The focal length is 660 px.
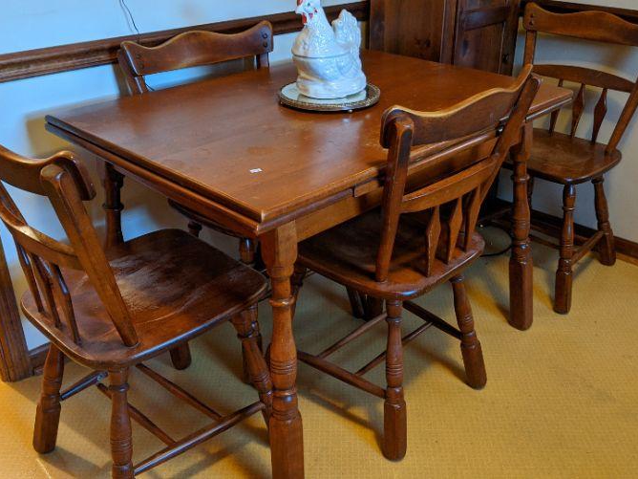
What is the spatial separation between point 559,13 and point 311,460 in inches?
68.6

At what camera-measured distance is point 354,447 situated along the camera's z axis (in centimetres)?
170

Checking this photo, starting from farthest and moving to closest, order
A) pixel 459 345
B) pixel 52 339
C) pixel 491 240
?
pixel 491 240
pixel 459 345
pixel 52 339

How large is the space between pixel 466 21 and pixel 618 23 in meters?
0.49

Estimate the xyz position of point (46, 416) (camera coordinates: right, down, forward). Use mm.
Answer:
(-667, 432, 1621)

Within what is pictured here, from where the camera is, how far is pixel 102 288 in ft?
3.86

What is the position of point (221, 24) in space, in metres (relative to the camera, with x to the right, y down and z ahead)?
(-0.30, -0.67, 2.05)

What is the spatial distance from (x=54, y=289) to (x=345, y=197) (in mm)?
577

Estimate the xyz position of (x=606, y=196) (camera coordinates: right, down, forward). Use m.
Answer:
(1.10, -0.16, 2.54)

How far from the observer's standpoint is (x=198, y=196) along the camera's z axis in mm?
1265

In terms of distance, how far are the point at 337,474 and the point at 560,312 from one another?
1.03 meters

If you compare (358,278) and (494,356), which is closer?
(358,278)

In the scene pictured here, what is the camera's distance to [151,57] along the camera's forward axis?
183 cm

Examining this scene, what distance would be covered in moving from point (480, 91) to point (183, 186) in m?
0.89

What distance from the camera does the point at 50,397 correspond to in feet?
5.24

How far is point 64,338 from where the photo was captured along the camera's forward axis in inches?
52.7

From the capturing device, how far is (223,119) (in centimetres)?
161

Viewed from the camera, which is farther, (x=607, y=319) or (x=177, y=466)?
(x=607, y=319)

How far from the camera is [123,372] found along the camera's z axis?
1340mm

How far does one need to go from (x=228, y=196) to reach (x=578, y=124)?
68.6 inches

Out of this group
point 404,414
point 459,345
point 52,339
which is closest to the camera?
point 52,339

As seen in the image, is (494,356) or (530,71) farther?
(494,356)

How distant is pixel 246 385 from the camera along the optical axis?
1920 millimetres
